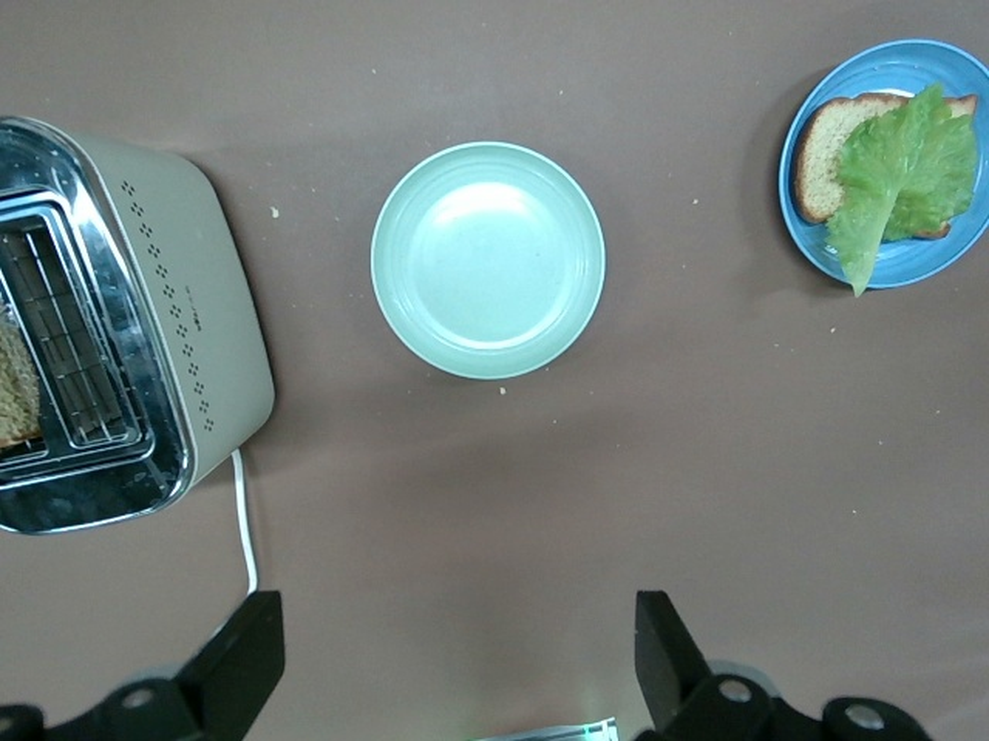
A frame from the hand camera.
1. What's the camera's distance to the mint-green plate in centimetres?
52.3 cm
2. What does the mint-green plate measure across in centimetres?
20.0 cm
